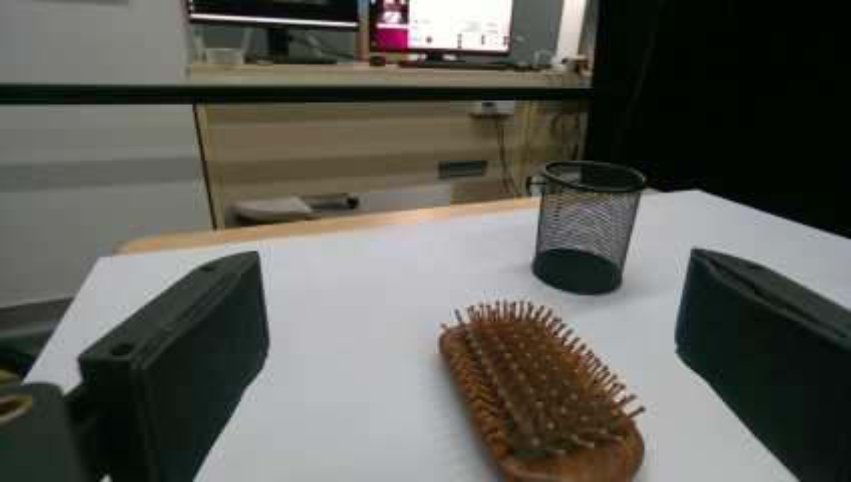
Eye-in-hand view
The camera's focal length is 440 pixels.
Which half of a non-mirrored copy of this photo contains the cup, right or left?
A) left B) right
B
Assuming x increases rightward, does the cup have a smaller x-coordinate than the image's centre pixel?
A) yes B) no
B
